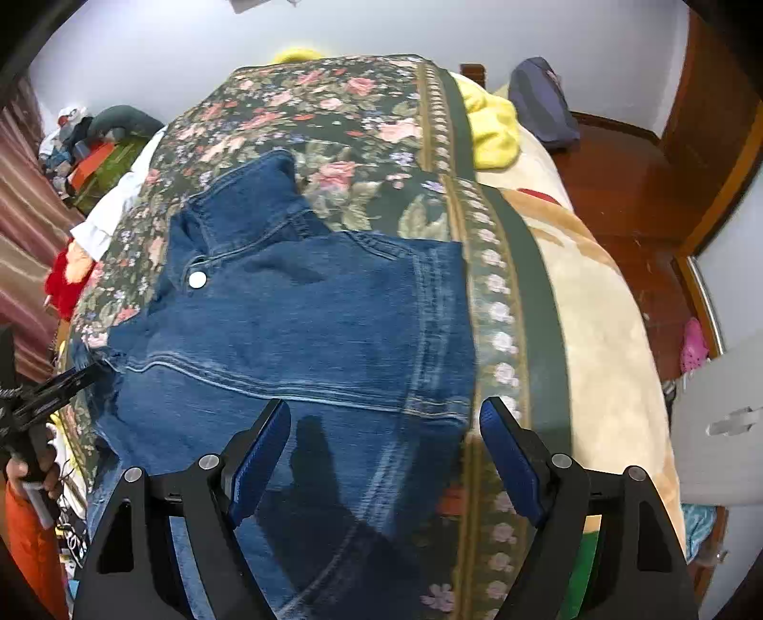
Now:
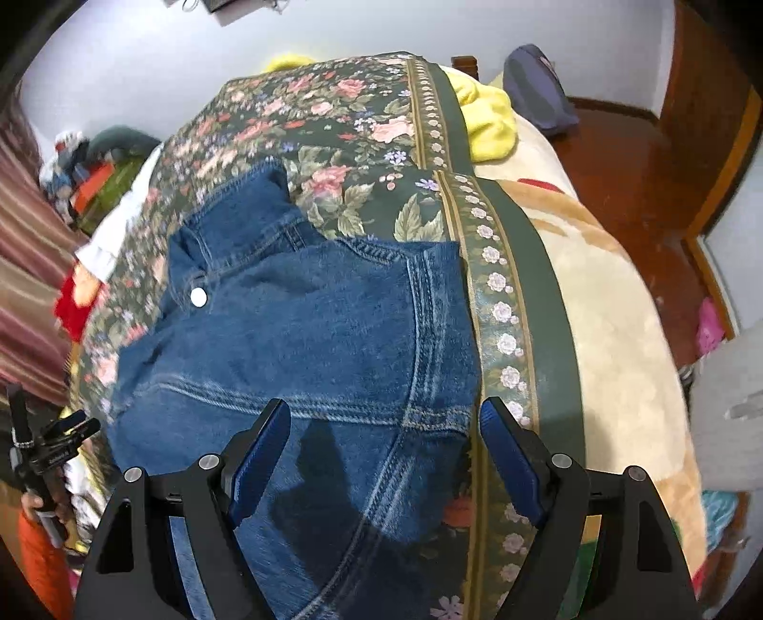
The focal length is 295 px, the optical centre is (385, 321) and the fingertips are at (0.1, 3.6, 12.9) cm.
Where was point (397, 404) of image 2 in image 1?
[399, 393]
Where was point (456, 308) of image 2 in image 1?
[459, 305]
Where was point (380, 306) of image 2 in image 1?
[386, 299]
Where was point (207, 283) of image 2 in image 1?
[207, 267]
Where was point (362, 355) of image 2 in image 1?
[367, 344]
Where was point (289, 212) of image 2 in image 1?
[296, 203]
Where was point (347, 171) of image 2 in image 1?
[356, 167]
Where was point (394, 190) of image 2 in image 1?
[401, 189]
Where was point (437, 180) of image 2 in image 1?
[442, 183]
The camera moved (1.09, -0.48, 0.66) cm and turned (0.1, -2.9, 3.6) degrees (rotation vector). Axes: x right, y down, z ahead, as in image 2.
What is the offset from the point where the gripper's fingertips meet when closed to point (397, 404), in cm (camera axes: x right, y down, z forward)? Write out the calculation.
In image 1: (399, 393)
Lens distortion: small
With the camera's turn undone = (399, 393) rotated by (-0.1, 2.9, -3.6) degrees = (419, 392)
Shift in x = 419 - 397 = 22 px
Pixels from centre = 419 - 385 = 34 px
Depth = (focal length * move right - pixels from centre * move ahead) / shift = (295 * 1.09 - 34 * 0.66) / 22 = (321.55 - 22.44) / 22 = 299.11 / 22 = 13.6 cm
Right of the camera = (x - centre x) * depth / focal length = (397 - 385) * 13.6 / 295 = 0.6 cm
Down from the camera = (y - centre y) * depth / focal length = (404 - 321) * 13.6 / 295 = 3.8 cm
From the fingertips = (right, down, depth) - fingertips = (0.6, 3.8, 13.6) - (0.1, 3.6, 12.9) = (0.5, 0.2, 0.7) cm
Between the fingers? maybe
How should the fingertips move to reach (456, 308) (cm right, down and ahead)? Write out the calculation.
In image 1: (459, 305)
Lens distortion: small
With the camera's turn undone = (459, 305) rotated by (-0.1, 2.9, -3.6) degrees = (474, 300)
Shift in x = 474 - 456 = 18 px
Pixels from centre = 474 - 385 = 89 px
Depth = (focal length * move right - pixels from centre * move ahead) / shift = (295 * 1.09 - 89 * 0.66) / 18 = (321.55 - 58.74) / 18 = 262.81 / 18 = 14.6 cm
Right of the camera = (x - centre x) * depth / focal length = (456 - 385) * 14.6 / 295 = 3.5 cm
Down from the camera = (y - centre y) * depth / focal length = (308 - 321) * 14.6 / 295 = -0.6 cm
From the fingertips = (right, down, depth) - fingertips = (3.5, -0.6, 14.6) - (0.1, 3.6, 12.9) = (3.4, -4.2, 1.7) cm
Between the fingers? no
